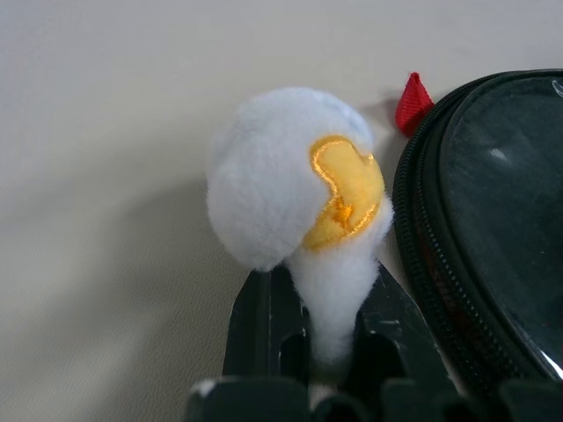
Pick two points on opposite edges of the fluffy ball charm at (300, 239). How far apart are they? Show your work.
Physical size ≈ 3.2 cm
Edge pixels: (247, 271), (384, 190)
Size in pixels = √((384 − 247)² + (271 − 190)²) = 159 px
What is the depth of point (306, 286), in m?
0.067
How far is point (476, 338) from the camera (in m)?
0.088
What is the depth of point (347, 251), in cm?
6.6
